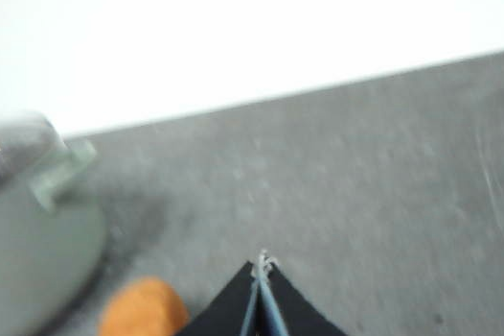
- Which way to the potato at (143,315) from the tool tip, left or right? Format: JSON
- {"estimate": "left"}
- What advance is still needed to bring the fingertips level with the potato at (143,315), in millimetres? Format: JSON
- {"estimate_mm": 135}
